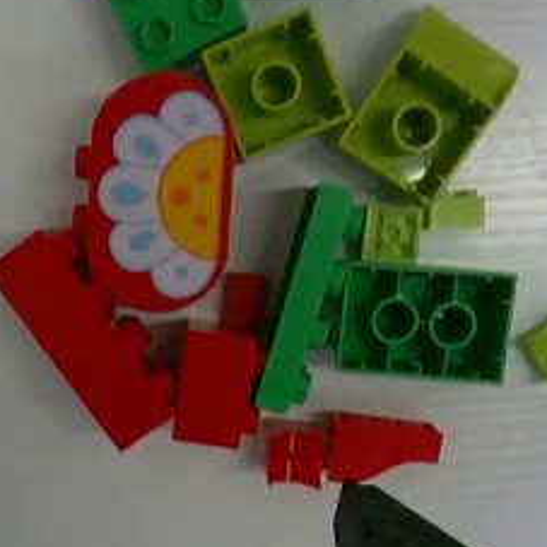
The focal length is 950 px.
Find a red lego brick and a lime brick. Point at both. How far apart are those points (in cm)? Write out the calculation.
Red lego brick: pixel (97, 350), depth ~ 26.0 cm
Lime brick: pixel (275, 75), depth ~ 25.9 cm
Offset across the image ~ 9.0 cm
Depth offset = 26.0 - 25.9 = 0.1 cm
Total distance = sqrt(offset across the image**2 + depth offset**2) = sqrt(9.0**2 + 0.1**2) = 9.0 cm
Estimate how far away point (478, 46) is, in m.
0.255
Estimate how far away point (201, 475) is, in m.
0.296
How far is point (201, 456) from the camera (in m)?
0.295
